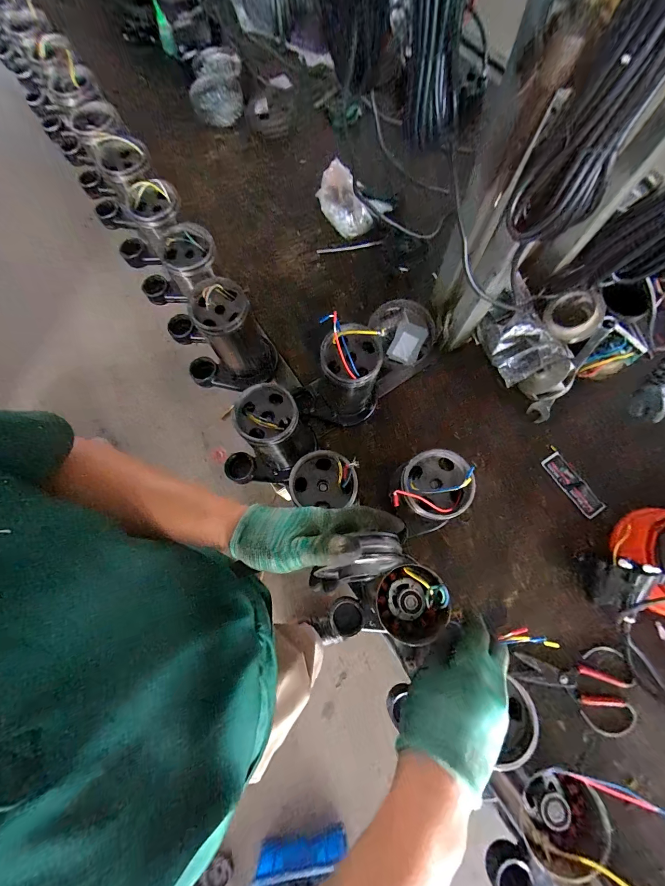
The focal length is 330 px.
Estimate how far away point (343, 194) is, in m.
0.700
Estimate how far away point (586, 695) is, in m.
0.512
